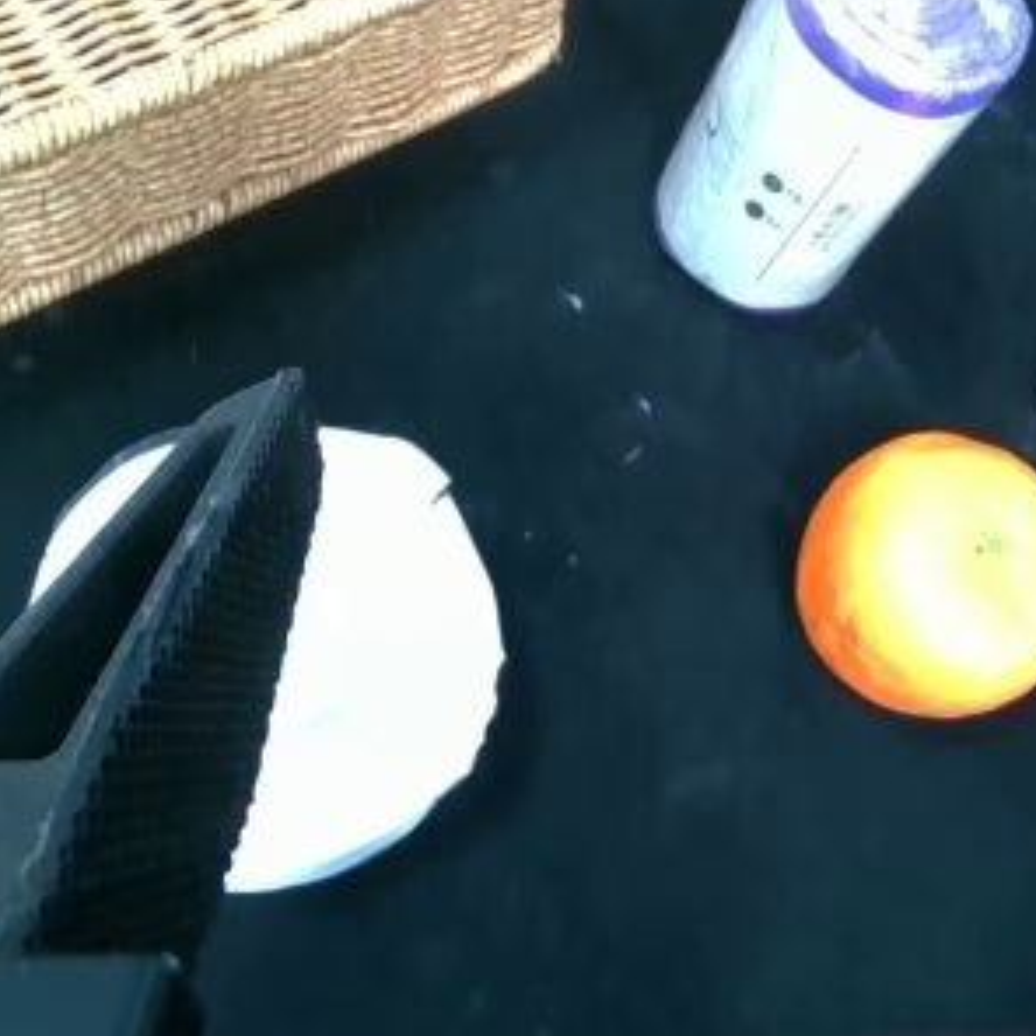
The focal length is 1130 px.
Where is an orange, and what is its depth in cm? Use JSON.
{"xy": [939, 572], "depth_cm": 28.0}
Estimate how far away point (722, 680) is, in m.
0.30
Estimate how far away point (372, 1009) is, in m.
0.25
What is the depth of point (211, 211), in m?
0.30
